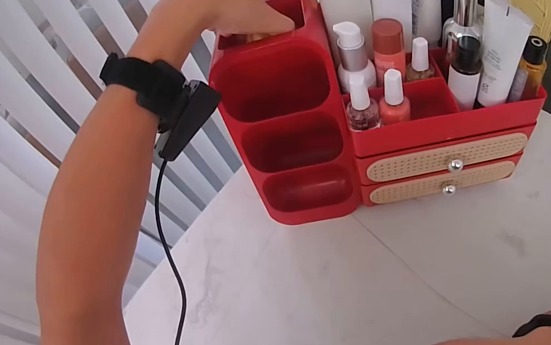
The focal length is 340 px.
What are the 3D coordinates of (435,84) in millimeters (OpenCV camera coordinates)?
(163, -92, 318)

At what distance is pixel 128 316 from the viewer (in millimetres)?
472

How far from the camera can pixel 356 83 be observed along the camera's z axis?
0.297 metres

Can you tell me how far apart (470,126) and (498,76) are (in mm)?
61

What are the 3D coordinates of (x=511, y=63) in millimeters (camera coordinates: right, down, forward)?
(213, -101, 246)

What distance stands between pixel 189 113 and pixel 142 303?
1.162ft

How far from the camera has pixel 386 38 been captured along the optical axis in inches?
11.76

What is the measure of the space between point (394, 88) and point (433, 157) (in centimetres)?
9.8

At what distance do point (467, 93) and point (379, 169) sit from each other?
0.125 metres

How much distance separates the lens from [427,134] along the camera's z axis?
31.7cm

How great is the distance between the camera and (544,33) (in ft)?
1.721

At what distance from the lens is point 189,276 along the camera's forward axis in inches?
18.79

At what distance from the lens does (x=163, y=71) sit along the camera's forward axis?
0.721 ft

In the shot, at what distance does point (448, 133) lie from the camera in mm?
314

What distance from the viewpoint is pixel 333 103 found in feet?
1.117

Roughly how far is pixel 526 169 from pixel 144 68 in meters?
0.492

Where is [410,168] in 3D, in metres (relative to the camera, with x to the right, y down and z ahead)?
(0.148, -0.005, 0.355)
